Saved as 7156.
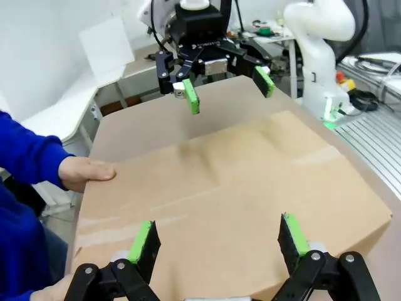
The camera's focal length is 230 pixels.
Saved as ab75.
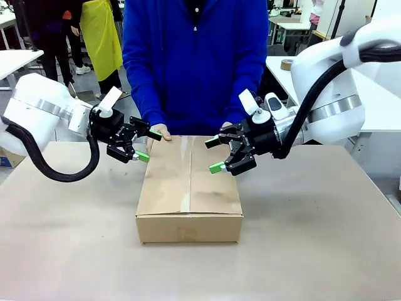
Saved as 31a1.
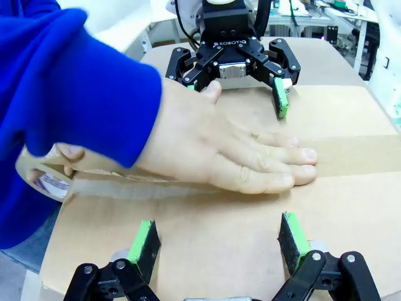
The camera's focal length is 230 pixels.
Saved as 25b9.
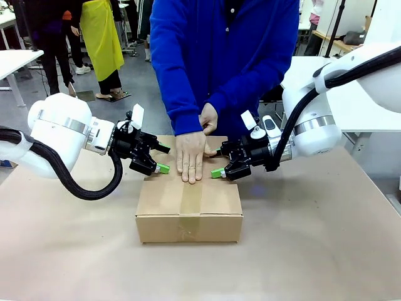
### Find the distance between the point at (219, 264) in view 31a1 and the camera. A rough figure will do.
Roughly 128 mm.

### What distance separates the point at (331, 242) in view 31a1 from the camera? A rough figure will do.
121 mm, roughly.

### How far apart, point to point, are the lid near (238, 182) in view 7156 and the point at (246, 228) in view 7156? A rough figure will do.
Close to 63 mm.

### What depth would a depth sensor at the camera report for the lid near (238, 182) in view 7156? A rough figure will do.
Around 259 mm.

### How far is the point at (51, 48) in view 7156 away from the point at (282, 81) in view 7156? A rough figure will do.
I'd say 2546 mm.

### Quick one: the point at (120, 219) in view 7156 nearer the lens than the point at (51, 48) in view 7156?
yes

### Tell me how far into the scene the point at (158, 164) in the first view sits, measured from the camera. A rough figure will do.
Estimated at 317 mm.

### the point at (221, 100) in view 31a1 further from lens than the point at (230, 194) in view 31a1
yes

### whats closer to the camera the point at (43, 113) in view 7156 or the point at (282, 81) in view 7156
That would be the point at (43, 113) in view 7156.

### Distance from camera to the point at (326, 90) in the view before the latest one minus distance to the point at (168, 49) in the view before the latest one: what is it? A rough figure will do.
Close to -412 mm.

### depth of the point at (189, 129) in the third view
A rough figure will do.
That's 145 mm.

